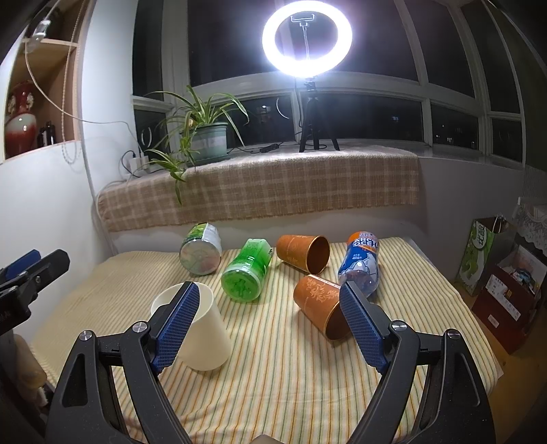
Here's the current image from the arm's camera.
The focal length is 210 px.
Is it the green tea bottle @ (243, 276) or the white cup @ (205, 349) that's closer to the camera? the white cup
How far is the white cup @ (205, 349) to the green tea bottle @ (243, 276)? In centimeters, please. 13.2 cm
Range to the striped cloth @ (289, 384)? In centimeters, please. 18.8 cm
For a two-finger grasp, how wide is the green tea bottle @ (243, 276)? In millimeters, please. 58 mm
